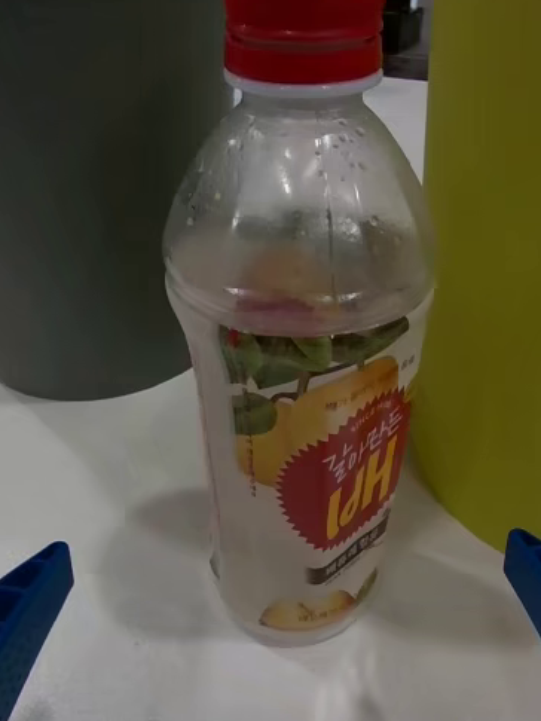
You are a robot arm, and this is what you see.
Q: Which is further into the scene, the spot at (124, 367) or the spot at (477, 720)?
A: spot at (124, 367)
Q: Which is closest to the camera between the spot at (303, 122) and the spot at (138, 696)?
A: spot at (303, 122)
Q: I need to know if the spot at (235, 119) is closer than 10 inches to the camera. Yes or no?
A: Yes.
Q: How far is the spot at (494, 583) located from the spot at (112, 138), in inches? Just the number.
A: 9.2
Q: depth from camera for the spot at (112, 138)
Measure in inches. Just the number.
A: 9.4
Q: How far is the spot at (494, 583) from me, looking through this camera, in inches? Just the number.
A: 8.9
